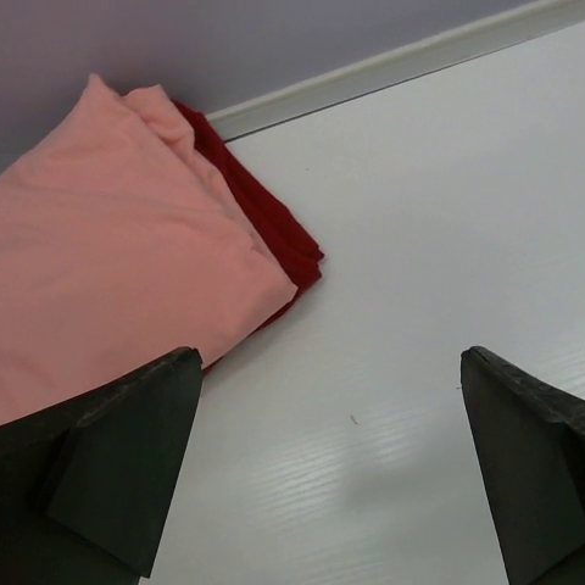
From the fingertips, the distance to the cloth near (101, 258) comes to two hundred eighteen millimetres.
